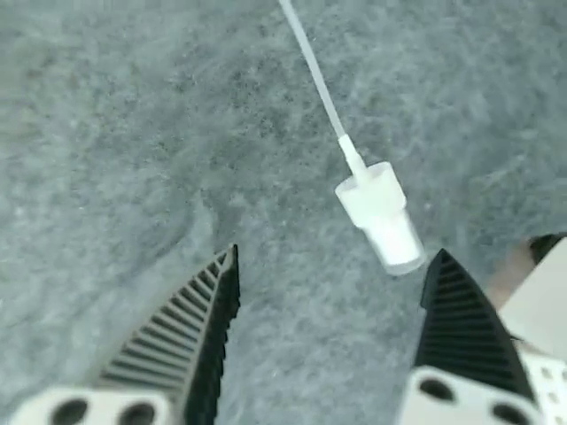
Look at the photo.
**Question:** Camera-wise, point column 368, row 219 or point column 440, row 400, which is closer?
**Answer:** point column 440, row 400

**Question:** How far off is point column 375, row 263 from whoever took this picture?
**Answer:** 160 millimetres

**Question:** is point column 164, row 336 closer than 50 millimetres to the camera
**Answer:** nope

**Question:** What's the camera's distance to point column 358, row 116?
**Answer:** 156 millimetres

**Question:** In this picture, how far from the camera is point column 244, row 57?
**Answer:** 154 millimetres

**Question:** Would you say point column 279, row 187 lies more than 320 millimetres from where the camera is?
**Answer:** nope

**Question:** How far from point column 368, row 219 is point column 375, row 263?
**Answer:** 33 millimetres

